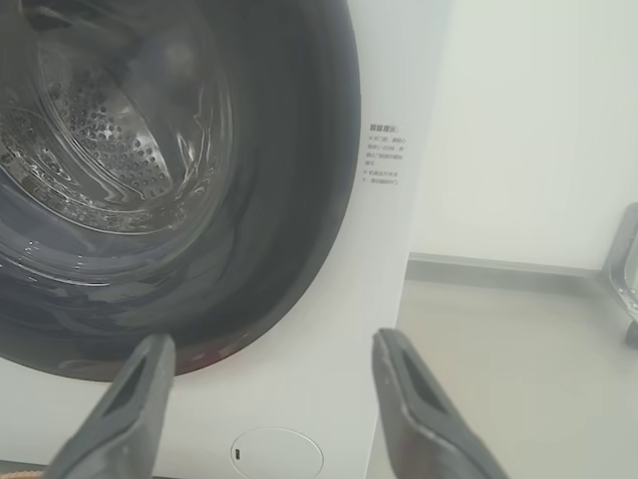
Distance from camera to the surface at <543, 54> minus distance to the surface at <289, 478>: what is it? Use inches.
Answer: Roughly 13.8 inches.
Checking: how far is the surface at <517, 255> from my camera right now? Use inches.
Answer: It's about 42.3 inches away.
Depth to the surface at <464, 55>, please. Use inches.
Answer: It's about 35.4 inches away.
camera-to-surface at <490, 244> minus camera-to-surface at <356, 473>? Use inches.
Answer: Around 20.3 inches, I think.
Quick check: how far is the surface at <543, 54> from the surface at <46, 257>? Use inches.
Answer: About 33.0 inches.
